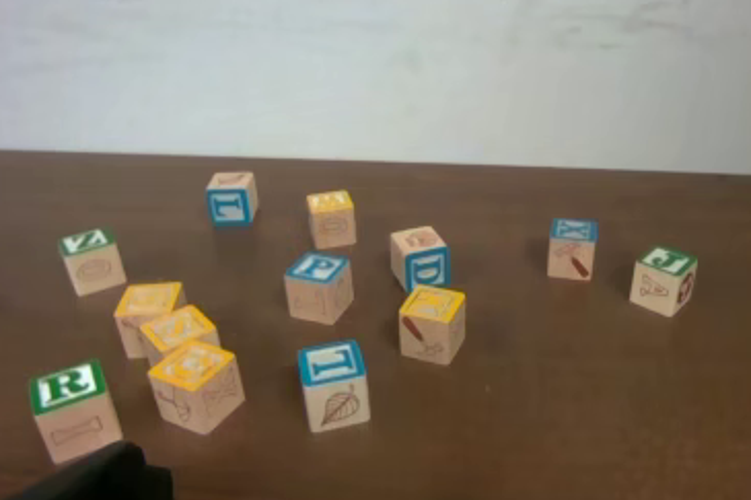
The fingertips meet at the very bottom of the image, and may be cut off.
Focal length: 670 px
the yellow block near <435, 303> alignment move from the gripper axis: Left: 2.6 centimetres / down: 11.7 centimetres.
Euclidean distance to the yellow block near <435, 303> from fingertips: 28.2 centimetres.
